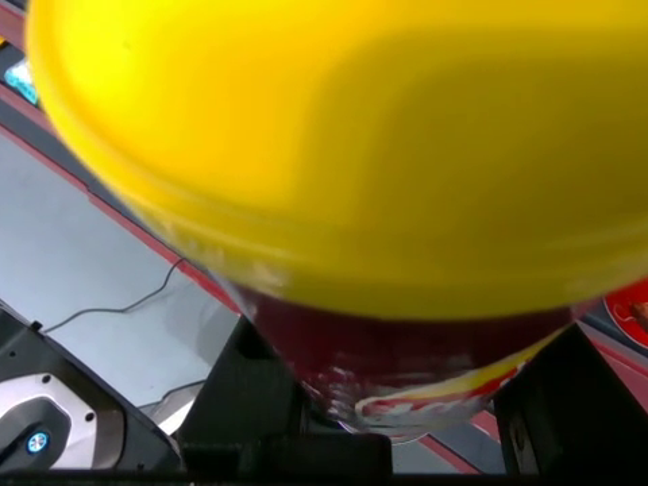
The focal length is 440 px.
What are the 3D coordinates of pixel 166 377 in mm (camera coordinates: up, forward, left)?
(-367, 1248, 425)

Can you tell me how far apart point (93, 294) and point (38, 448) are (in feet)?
3.510

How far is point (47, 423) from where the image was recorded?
0.400 metres

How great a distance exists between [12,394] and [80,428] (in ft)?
0.226

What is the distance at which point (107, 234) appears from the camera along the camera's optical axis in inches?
56.49

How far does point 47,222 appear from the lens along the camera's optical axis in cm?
149.0

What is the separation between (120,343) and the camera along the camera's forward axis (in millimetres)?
1308

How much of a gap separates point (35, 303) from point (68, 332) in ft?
0.492

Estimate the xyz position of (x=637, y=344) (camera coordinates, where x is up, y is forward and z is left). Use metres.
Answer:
(-0.058, 0.240, -0.179)

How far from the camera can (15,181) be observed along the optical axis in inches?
61.83

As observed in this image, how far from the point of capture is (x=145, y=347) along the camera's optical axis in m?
1.291

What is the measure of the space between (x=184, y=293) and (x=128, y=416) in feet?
3.096

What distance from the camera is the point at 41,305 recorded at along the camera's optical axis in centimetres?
138.9

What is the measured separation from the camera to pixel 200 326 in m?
1.278

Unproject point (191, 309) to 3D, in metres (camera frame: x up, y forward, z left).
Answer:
(-0.192, 1.299, 0.375)

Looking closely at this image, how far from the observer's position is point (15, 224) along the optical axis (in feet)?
4.944
